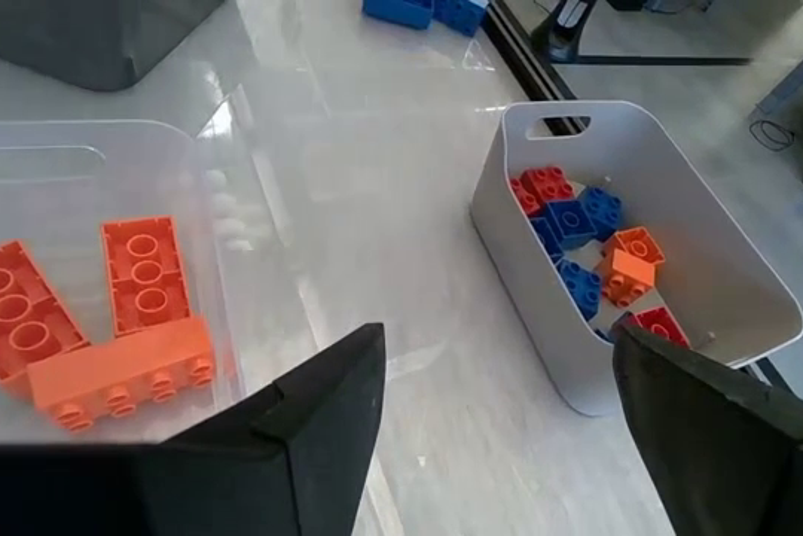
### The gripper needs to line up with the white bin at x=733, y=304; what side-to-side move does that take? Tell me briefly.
About 17.8cm to the right.

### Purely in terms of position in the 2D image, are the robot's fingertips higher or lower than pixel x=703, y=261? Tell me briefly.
In the 2D image, the robot's fingertips appear lower than pixel x=703, y=261.

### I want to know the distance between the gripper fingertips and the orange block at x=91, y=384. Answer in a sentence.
The fingertips are 16.9cm from the orange block at x=91, y=384.

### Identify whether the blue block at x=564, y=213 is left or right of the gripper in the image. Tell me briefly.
Should be right.

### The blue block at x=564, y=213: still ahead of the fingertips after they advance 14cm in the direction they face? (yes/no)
Yes

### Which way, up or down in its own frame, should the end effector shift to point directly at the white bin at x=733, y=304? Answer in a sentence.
For pointing at the white bin at x=733, y=304, the required vertical shift in the gripper's frame is down.

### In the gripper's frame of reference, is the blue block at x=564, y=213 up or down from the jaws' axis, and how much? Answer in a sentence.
In the gripper's own frame, the vertical correction needed to align with the blue block at x=564, y=213 is 3.1cm down.

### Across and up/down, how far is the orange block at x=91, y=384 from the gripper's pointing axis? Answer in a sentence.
Aligning the claw with the orange block at x=91, y=384 in the gripper's frame takes 14.9cm to the left and 5.2cm down.

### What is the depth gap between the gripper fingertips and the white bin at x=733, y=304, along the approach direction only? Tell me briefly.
The white bin at x=733, y=304: 19.6cm.

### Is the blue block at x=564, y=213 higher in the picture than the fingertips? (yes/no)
Yes.

